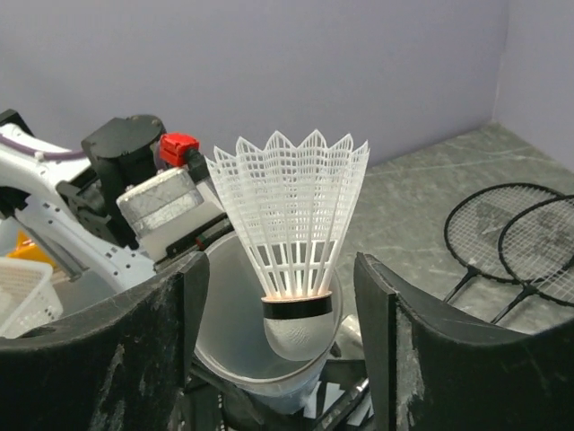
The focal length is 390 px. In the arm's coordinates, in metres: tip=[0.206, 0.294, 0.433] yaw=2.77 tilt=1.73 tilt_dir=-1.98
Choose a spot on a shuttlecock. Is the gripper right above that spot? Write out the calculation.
Shuttlecock: at (287, 186)
Going straight down, the gripper lands at: (281, 264)
Error right in the picture ≈ 0.009 m
Error up in the picture ≈ 0.015 m
Picture right, in the arm's axes = (cos(yaw), sin(yaw)) = (cos(2.77), sin(2.77)) = (-0.932, 0.363)
Picture up, in the arm's axes = (-sin(yaw), cos(yaw)) = (-0.363, -0.932)
Move = error right * picture right + error up * picture up = 0.009 * (-0.932, 0.363) + 0.015 * (-0.363, -0.932) = (-0.014, -0.011) m
New position = tip + move = (0.206, 0.294) + (-0.014, -0.011) = (0.192, 0.283) m
Length of the move = sqrt((-0.014)^2 + (-0.011)^2) = 0.018 m
Lined up (within 0.02 m)? 0.018 < 0.02, so yes
